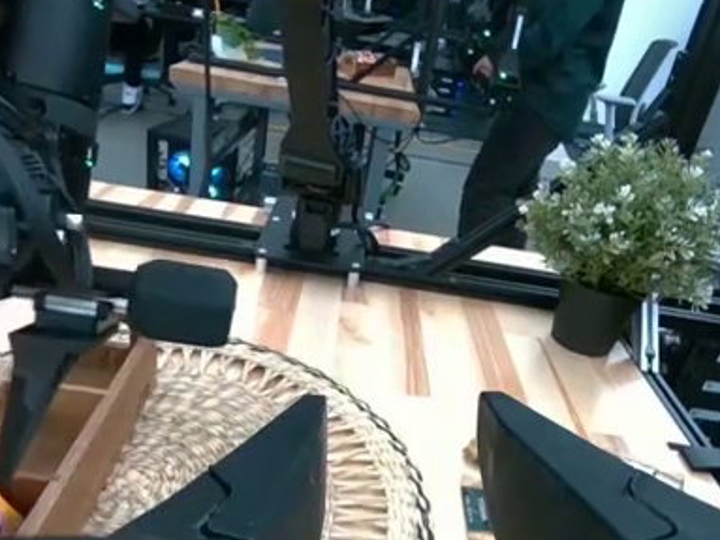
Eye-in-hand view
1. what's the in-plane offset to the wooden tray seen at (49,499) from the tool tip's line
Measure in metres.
0.165 left; 0.138 down
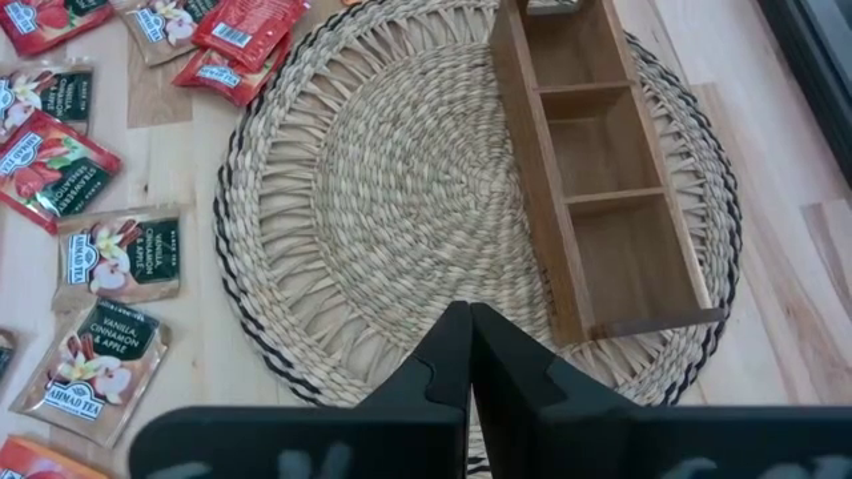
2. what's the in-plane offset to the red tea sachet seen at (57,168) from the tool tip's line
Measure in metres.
0.265 left; 0.001 up
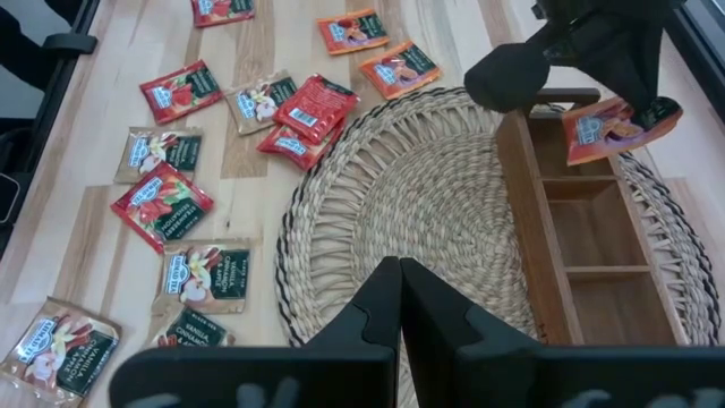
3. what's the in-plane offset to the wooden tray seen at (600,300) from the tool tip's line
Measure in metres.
0.183 right; 0.121 down
